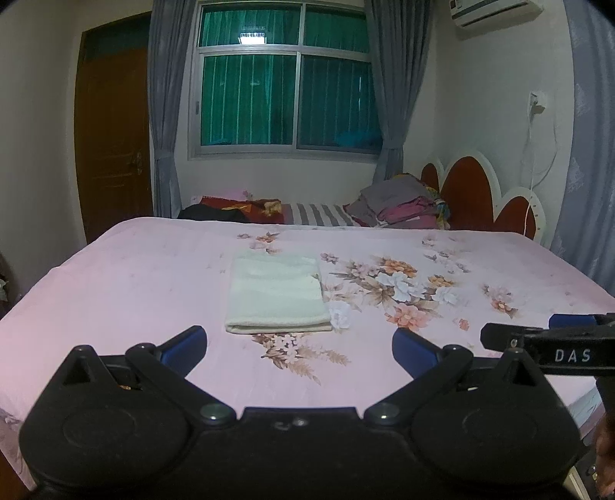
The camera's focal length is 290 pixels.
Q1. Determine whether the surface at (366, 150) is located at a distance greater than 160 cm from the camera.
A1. Yes

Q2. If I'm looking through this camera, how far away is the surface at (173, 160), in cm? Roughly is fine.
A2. 201 cm

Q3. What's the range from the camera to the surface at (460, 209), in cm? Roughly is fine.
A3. 175 cm

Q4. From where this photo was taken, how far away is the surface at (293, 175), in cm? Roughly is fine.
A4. 226 cm

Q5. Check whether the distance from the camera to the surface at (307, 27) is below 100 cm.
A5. No

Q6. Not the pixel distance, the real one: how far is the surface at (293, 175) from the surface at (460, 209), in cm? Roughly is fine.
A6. 132 cm

